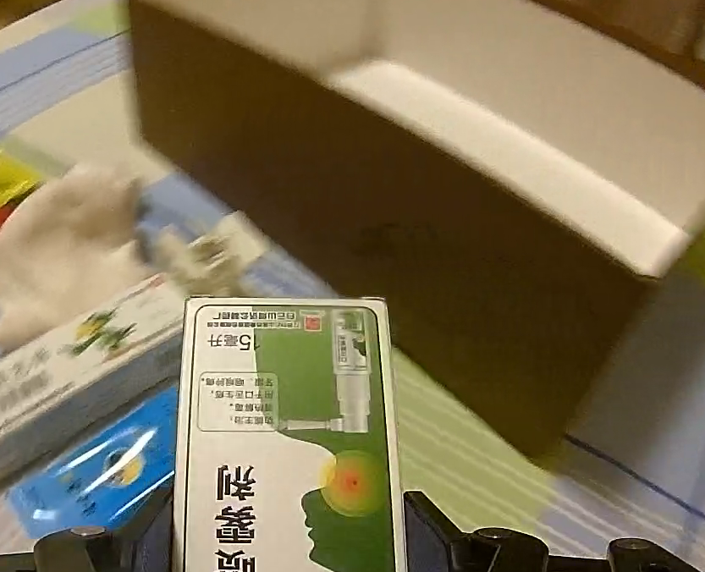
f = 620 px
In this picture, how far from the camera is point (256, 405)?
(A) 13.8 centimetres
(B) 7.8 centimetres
A
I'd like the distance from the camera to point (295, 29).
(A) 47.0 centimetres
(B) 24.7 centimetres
A
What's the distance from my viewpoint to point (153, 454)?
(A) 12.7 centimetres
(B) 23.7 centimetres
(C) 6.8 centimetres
B
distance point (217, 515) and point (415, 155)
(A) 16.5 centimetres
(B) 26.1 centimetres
A
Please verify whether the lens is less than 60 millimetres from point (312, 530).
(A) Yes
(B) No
B
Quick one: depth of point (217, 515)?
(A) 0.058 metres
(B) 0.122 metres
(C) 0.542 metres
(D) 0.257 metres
B
